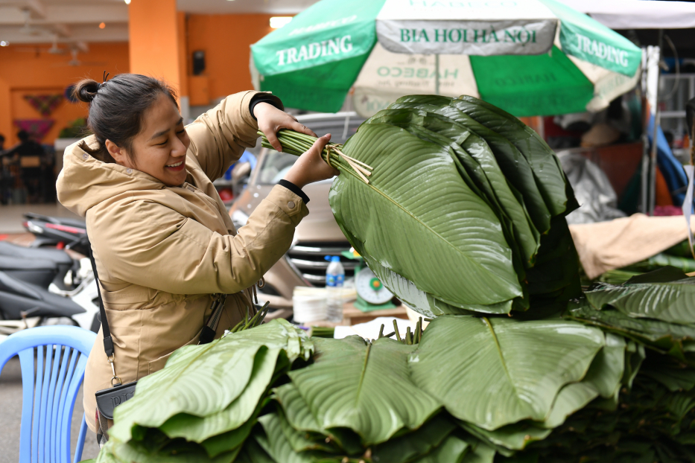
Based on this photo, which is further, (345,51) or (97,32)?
(97,32)

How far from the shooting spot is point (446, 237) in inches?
42.6

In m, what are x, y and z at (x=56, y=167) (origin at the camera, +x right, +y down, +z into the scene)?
(-7.96, -1.74, 15.78)

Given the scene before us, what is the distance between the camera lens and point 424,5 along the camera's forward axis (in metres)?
3.48

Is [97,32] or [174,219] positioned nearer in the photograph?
[174,219]

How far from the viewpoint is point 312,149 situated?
1.32 metres

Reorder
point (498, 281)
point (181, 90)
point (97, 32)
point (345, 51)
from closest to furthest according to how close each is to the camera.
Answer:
point (498, 281) < point (345, 51) < point (181, 90) < point (97, 32)

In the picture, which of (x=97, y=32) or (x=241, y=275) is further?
(x=97, y=32)

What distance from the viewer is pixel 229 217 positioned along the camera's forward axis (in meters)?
1.64

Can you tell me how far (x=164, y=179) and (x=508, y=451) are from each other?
1.00 m

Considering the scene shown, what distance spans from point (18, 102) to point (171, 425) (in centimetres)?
2095

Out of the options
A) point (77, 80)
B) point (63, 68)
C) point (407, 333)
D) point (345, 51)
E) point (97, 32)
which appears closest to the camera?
point (407, 333)

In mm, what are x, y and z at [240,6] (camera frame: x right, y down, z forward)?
(-2016, -4234, 10879)

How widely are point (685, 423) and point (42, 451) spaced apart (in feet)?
6.01

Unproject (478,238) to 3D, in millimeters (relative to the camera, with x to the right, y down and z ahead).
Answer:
(235, 13, 1048)

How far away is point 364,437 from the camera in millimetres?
786

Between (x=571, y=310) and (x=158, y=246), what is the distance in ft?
2.81

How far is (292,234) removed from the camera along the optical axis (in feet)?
4.53

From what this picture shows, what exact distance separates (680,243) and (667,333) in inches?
83.2

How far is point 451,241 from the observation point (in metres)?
1.08

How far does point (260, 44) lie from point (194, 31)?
28.3ft

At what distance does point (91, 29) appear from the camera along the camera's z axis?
576 inches

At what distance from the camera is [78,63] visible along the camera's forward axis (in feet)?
52.4
